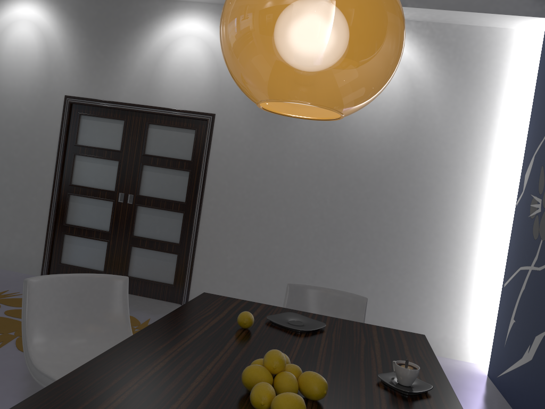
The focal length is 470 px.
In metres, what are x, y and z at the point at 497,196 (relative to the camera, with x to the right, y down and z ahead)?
(2.14, -0.07, 4.49)

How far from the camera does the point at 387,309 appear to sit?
4.67m

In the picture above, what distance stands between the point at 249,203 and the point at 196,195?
575 mm

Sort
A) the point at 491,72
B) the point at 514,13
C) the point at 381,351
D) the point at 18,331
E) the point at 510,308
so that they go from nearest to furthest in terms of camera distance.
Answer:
the point at 381,351, the point at 18,331, the point at 510,308, the point at 514,13, the point at 491,72

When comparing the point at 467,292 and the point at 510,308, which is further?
the point at 467,292

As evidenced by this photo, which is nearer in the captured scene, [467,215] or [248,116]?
[467,215]

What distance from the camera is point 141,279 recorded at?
514 cm

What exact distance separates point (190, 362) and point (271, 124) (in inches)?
143

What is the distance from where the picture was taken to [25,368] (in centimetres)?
302

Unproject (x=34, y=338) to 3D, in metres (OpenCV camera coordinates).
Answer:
(-1.06, 0.60, 2.10)

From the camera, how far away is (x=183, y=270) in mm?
5062

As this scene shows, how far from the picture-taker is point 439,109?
4.58 metres

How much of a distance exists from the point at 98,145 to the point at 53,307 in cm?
334

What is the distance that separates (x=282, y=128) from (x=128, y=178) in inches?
70.2

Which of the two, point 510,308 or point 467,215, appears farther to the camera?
point 467,215

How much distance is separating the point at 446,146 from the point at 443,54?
897mm

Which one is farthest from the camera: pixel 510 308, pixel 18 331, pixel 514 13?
pixel 514 13

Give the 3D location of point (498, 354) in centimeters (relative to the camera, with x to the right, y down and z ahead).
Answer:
(193, 128, 403)

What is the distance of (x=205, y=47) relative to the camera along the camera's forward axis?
4982 mm

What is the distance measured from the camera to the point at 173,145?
200 inches

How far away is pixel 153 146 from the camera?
16.8 ft

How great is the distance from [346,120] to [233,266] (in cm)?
189

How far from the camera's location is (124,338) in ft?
7.80
